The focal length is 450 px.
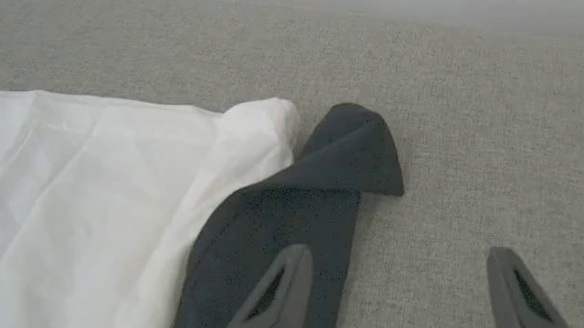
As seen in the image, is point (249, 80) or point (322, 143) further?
point (249, 80)

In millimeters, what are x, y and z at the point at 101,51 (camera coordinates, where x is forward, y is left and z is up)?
(340, 123, 73)

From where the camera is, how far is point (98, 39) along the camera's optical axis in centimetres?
35.0

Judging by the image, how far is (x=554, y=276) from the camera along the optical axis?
7.48 inches

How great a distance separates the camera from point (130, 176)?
0.864ft

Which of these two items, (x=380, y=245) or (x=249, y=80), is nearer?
(x=380, y=245)

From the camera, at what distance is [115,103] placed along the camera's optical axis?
30.2 cm

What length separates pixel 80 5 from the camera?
0.38m

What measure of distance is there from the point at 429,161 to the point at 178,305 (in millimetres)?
143

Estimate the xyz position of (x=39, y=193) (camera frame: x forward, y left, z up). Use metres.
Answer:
(0.268, 0.129, -0.016)

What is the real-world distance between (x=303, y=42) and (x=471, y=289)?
0.20m

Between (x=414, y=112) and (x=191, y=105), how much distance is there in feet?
0.43

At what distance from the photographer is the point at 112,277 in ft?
0.75

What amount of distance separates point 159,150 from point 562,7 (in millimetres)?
331

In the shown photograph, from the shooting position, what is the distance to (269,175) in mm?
242

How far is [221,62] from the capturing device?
0.32 m

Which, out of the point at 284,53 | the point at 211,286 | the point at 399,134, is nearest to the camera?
the point at 211,286

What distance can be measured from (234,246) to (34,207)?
115mm

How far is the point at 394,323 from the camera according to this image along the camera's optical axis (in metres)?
0.19

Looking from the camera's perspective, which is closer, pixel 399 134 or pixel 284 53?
pixel 399 134

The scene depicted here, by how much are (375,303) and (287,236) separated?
5.3 centimetres

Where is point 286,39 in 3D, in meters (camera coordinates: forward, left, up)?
(0.320, 0.003, 0.083)

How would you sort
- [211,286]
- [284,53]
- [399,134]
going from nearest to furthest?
[211,286]
[399,134]
[284,53]
